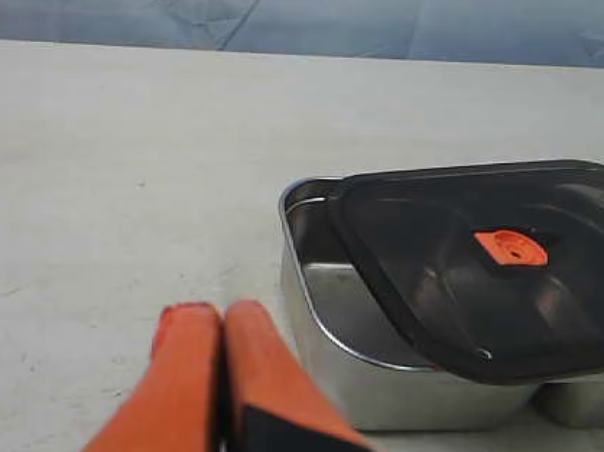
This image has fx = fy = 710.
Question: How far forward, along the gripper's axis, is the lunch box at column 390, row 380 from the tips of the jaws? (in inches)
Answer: 7

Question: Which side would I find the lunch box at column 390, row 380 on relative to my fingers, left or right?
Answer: right

